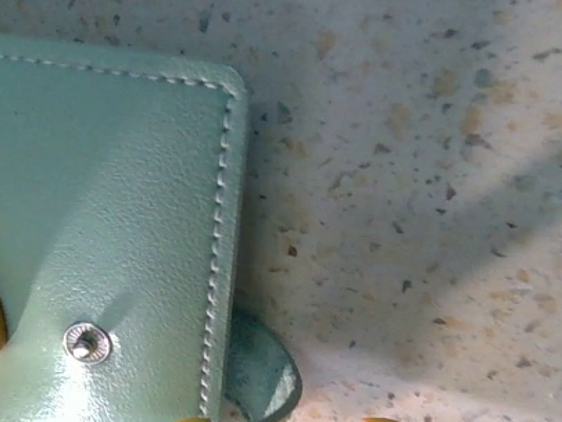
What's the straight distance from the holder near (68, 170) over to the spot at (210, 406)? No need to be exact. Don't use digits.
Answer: five centimetres
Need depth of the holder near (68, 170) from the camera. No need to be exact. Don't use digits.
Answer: ten centimetres
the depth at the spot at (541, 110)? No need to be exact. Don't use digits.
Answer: eight centimetres
